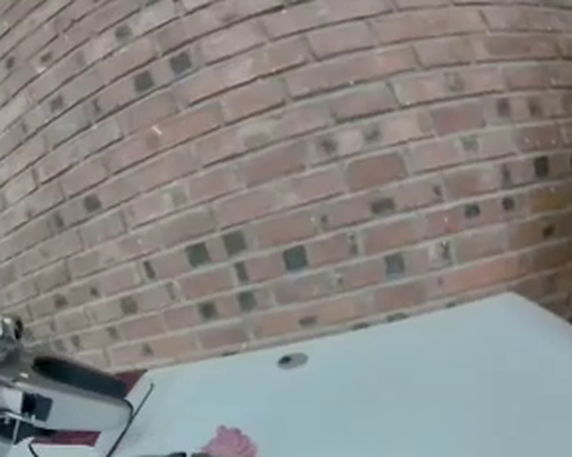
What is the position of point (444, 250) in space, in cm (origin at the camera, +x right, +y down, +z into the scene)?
(30.4, 3.1, 58.0)

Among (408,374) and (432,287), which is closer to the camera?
(408,374)

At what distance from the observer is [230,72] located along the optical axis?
1.750 ft

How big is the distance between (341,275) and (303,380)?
0.21m

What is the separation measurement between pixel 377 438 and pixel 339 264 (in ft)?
1.05

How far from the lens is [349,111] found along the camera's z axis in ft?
1.80

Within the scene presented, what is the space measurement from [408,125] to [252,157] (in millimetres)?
284

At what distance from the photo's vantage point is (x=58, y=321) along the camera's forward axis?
22.39 inches

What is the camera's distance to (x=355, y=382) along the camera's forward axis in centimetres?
42.3

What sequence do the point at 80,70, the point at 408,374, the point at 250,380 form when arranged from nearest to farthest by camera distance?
the point at 408,374 < the point at 250,380 < the point at 80,70

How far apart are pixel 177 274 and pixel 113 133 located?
1.029 feet

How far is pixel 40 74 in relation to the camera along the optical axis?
511 millimetres

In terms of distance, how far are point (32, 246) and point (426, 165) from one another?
2.799ft

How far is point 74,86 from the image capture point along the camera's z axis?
51.9cm

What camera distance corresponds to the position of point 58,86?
516 millimetres

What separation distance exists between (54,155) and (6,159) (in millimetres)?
153

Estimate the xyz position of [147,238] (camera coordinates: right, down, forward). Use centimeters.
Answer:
(-27.3, 1.1, 55.8)

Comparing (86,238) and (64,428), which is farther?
(86,238)

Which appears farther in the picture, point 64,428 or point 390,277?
point 390,277

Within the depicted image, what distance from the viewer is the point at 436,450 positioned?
0.27 metres

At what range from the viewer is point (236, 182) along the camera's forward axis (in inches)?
21.78

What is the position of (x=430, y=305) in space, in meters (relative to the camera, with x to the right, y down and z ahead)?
(0.293, 0.140, 0.590)

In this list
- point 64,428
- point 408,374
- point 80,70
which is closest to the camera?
point 64,428
